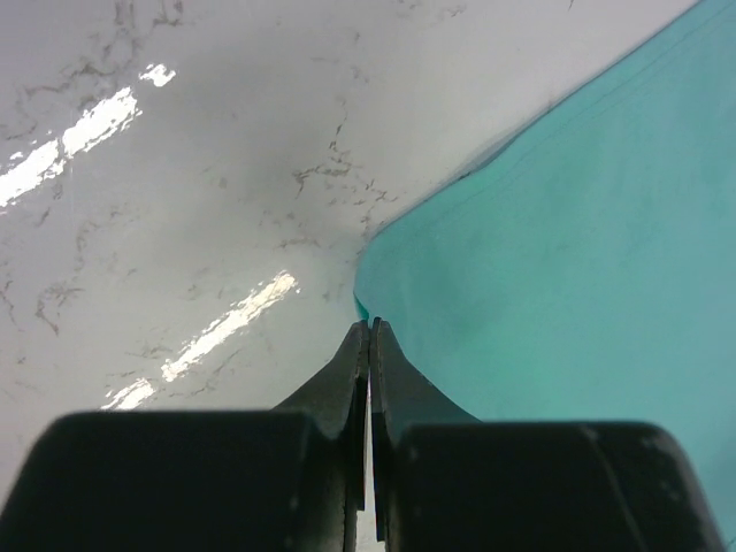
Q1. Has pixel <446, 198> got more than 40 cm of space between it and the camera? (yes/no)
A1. No.

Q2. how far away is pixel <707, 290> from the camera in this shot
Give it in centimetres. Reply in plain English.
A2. Around 30.6 cm.

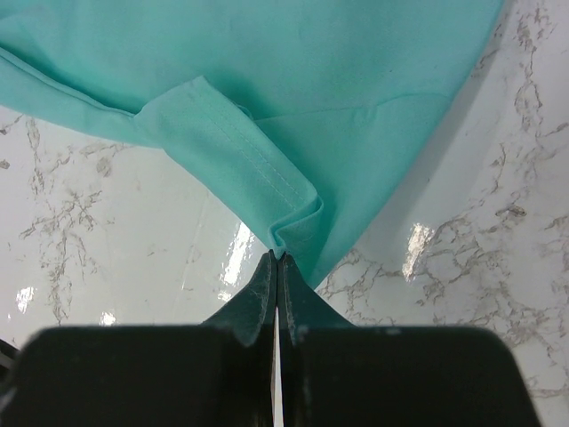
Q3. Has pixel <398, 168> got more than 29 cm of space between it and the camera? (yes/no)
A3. No.

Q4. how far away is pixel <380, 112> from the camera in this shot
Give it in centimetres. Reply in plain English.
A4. Around 18.8 cm.

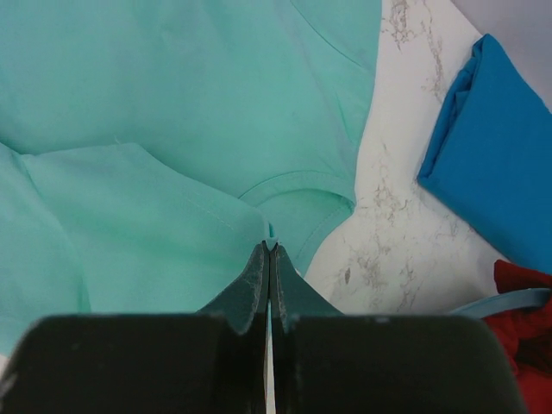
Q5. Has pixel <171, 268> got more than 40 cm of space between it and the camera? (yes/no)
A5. No.

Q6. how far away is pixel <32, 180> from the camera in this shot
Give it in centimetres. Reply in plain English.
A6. Around 20.2 cm.

